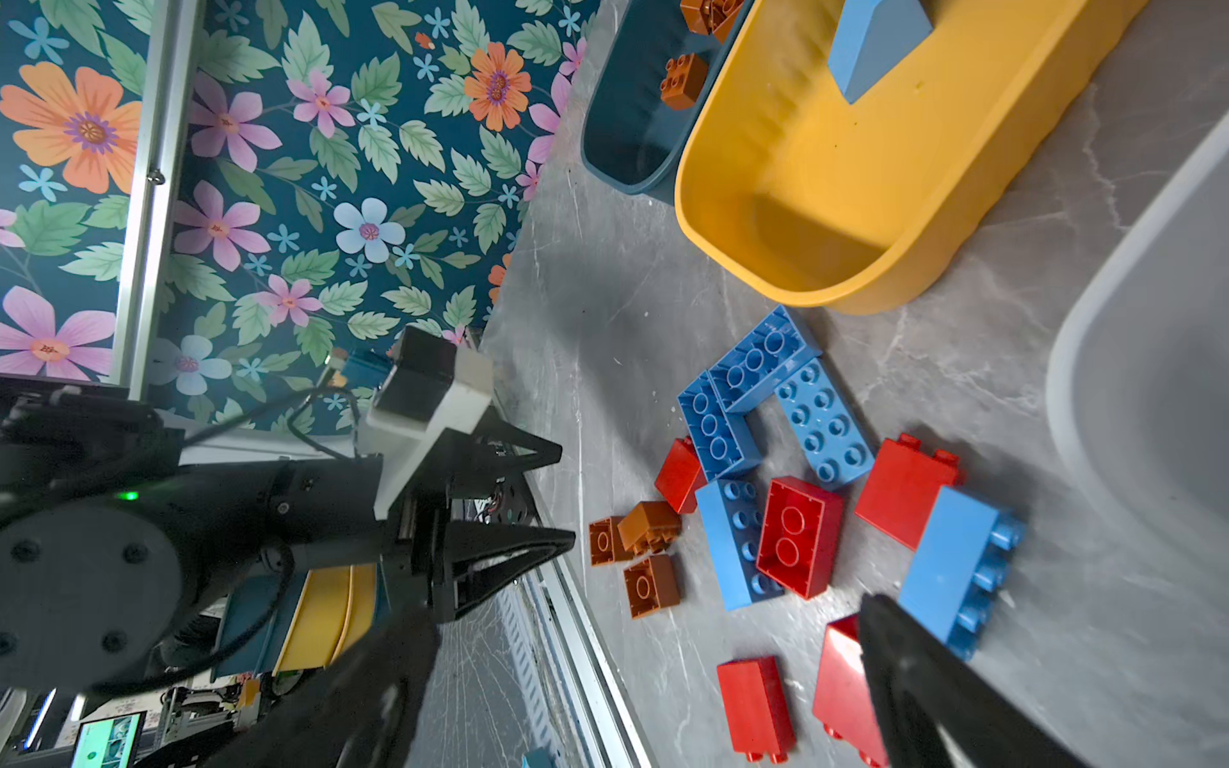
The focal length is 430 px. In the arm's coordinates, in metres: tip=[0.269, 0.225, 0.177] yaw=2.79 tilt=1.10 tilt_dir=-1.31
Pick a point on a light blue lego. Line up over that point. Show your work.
Light blue lego: pixel (957, 571)
Where the gripper would land: (908, 581)
Offset right in the picture ≈ 0.028 m
Offset up in the picture ≈ 0.006 m
Picture right, in the arm's axes = (cos(yaw), sin(yaw)) = (cos(2.79), sin(2.79)) = (-0.939, 0.344)
Picture up, in the arm's axes = (-sin(yaw), cos(yaw)) = (-0.344, -0.939)
Move = offset right × picture right + offset up × picture up = 0.028 × (-0.939, 0.344) + 0.006 × (-0.344, -0.939) = (-0.028, 0.004) m
New position = tip + move = (0.269, 0.225) + (-0.028, 0.004) = (0.241, 0.229) m
Length of the move = √((-0.028)² + 0.004²) = 0.028 m
Lined up before the move (within 0.02 m)? 0.028 ≥ 0.02, so no
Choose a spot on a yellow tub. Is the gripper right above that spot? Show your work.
Yellow tub: pixel (834, 198)
Where the gripper would land: (908, 581)
Offset right in the picture ≈ 0.001 m
Offset up in the picture ≈ 0.197 m
Picture right, in the arm's axes = (cos(yaw), sin(yaw)) = (cos(2.79), sin(2.79)) = (-0.939, 0.344)
Picture up, in the arm's axes = (-sin(yaw), cos(yaw)) = (-0.344, -0.939)
Move = offset right × picture right + offset up × picture up = 0.001 × (-0.939, 0.344) + 0.197 × (-0.344, -0.939) = (-0.069, -0.185) m
New position = tip + move = (0.269, 0.225) + (-0.069, -0.185) = (0.200, 0.040) m
Length of the move = √((-0.069)² + (-0.185)²) = 0.197 m
Lined up (within 0.02 m)? 0.197 ≥ 0.02, so no
